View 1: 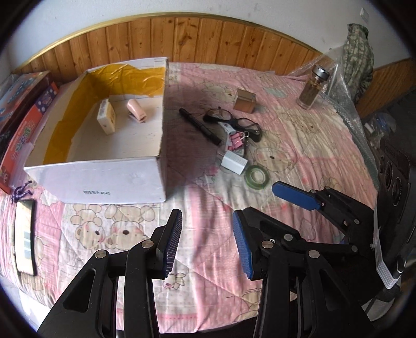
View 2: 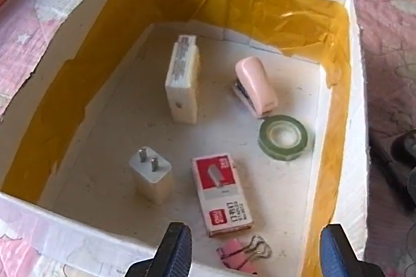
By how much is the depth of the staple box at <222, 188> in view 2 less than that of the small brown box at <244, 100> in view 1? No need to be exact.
8 centimeters
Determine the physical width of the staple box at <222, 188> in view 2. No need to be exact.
4 centimeters
